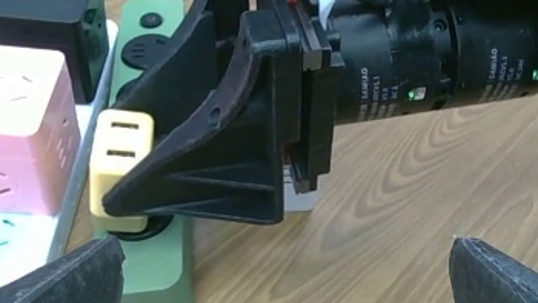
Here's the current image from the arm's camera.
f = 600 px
### A gripper sweeps horizontally across the image from the right edge to the left edge. Which does it pass first, the black cube located at (45,5) or the yellow plug?
the yellow plug

### With the camera turned upside down around its lens axis, which side of the black cube located at (45,5) would the yellow plug be on, left or right?
left

